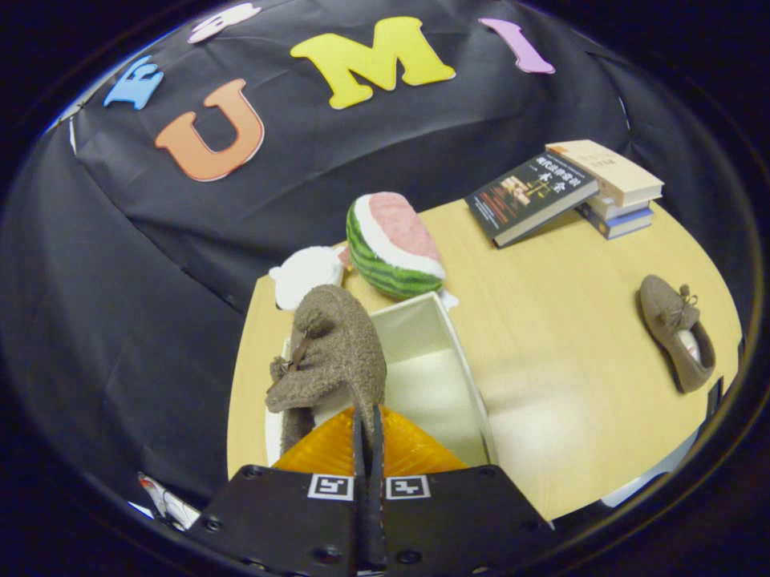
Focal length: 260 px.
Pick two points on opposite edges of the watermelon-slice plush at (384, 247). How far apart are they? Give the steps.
Real size ≈ 14.2 cm
Endpoints: (350, 258), (428, 233)
Size in pixels = √((428 − 350)² + (258 − 233)²) = 82 px
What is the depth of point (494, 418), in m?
0.278
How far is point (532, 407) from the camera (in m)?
0.262
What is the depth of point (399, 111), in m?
0.491
